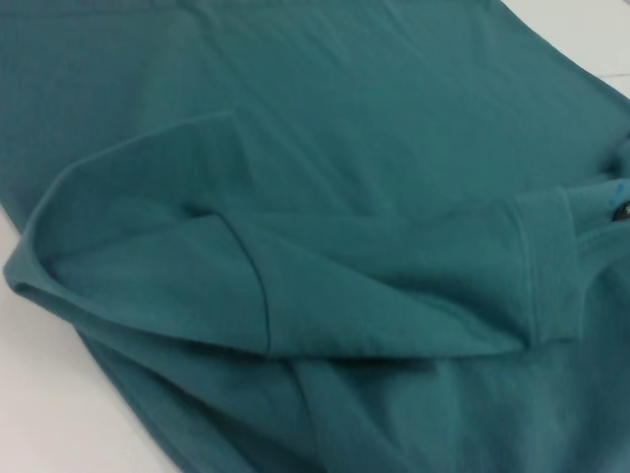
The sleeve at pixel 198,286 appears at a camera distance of 251 millimeters.
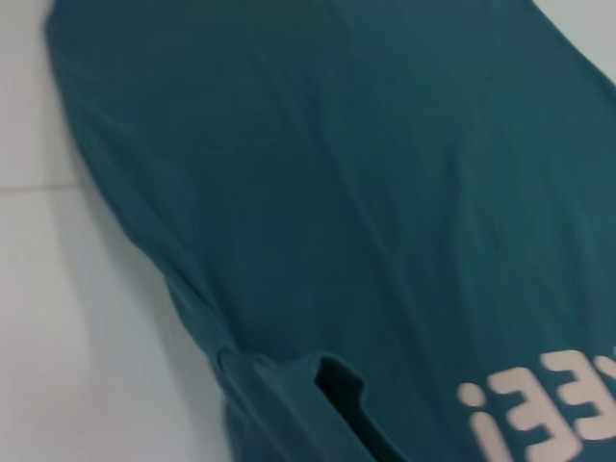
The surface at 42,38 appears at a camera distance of 433 millimeters.
